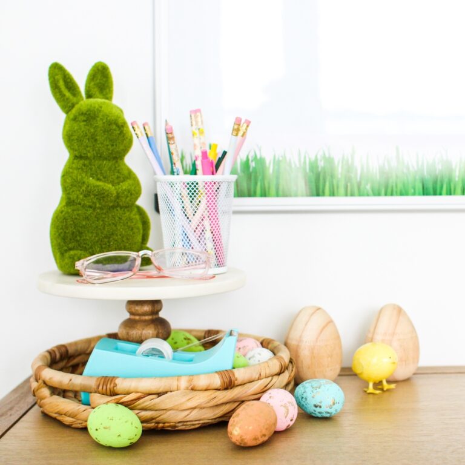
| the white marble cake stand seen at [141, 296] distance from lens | 82.0 cm |
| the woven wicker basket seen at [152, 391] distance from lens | 79.3 cm |
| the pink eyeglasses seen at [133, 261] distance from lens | 89.3 cm |
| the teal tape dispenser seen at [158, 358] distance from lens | 82.8 cm |
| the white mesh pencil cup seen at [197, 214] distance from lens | 90.7 cm |
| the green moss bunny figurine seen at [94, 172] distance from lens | 92.1 cm |
